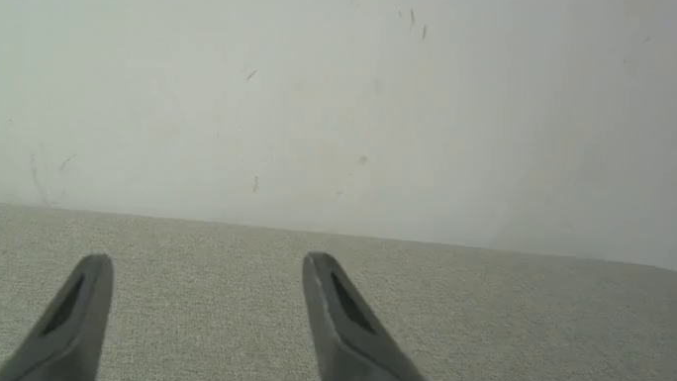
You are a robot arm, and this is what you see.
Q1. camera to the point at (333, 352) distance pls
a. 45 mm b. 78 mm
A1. b. 78 mm

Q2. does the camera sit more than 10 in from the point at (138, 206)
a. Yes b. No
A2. a. Yes

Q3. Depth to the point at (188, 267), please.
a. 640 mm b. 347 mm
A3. b. 347 mm

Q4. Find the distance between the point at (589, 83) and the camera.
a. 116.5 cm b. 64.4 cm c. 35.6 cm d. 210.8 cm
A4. b. 64.4 cm

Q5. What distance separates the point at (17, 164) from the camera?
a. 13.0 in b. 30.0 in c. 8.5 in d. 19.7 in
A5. d. 19.7 in

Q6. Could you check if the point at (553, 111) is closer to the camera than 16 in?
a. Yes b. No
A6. b. No

